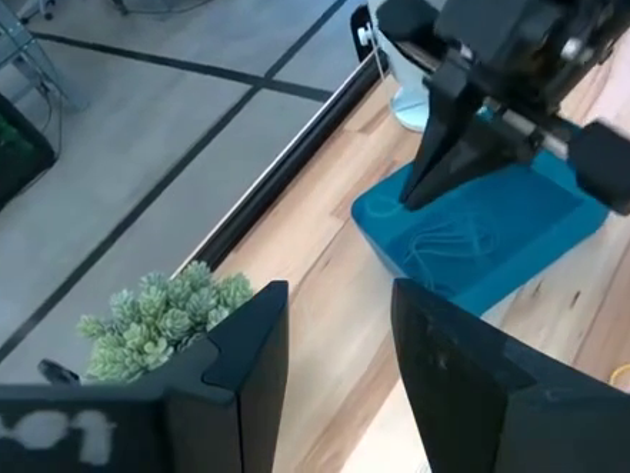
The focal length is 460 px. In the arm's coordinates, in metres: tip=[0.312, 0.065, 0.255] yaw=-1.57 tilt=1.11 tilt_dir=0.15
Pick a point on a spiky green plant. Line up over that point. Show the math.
Spiky green plant: at (166, 315)
Where the gripper would land: below the picture
Gap right in the picture ≈ -0.145 m
Gap up in the picture ≈ 0.098 m
Picture right, in the arm's axes = (cos(yaw), sin(yaw)) = (cos(-1.57), sin(-1.57)) = (0.001, -1.000)
Picture up, in the arm's axes = (-sin(yaw), cos(yaw)) = (1.000, 0.001)
Move = gap right * picture right + gap up * picture up = -0.145 * (0.001, -1.000) + 0.098 * (1.000, 0.001) = (0.098, 0.145) m
Goal = tip + move = (0.312, 0.065) + (0.098, 0.145) = (0.410, 0.210) m
Length of the move = sqrt(0.098^2 + 0.145^2) = 0.175 m
Lined up already (within 0.02 m)? 0.175 >= 0.02, so no
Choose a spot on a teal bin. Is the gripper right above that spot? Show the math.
Teal bin: at (472, 245)
Where the gripper would land: below the picture
Gap right in the picture ≈ 0.060 m
Gap up in the picture ≈ 0.160 m
Picture right, in the arm's axes = (cos(yaw), sin(yaw)) = (cos(-1.57), sin(-1.57)) = (0.001, -1.000)
Picture up, in the arm's axes = (-sin(yaw), cos(yaw)) = (1.000, 0.001)
Move = gap right * picture right + gap up * picture up = 0.060 * (0.001, -1.000) + 0.160 * (1.000, 0.001) = (0.160, -0.060) m
Goal = tip + move = (0.312, 0.065) + (0.160, -0.060) = (0.472, 0.005) m
Length of the move = sqrt(0.160^2 + (-0.060)^2) = 0.171 m
Lined up (within 0.02 m)? 0.171 >= 0.02, so no
